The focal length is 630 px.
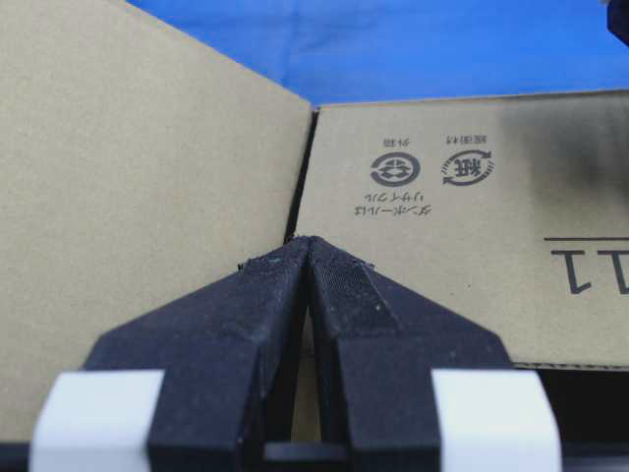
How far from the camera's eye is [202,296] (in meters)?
0.099

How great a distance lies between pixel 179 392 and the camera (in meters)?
0.069

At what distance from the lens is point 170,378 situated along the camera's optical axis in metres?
0.071

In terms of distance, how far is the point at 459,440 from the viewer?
64 mm

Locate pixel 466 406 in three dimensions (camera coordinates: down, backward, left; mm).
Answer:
(19, -67, -18)

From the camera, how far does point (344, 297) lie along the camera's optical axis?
0.099 m

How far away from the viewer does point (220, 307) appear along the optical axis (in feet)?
0.304

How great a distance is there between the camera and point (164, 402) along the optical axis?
67 mm

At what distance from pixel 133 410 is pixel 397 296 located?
4.7 cm

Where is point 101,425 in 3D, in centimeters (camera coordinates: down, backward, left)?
(2.0, -6.5, 2.1)

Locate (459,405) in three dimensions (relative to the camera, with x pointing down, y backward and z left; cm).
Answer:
(1.9, -6.7, -1.7)

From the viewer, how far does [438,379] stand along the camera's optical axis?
71mm

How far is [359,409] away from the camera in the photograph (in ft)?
0.222
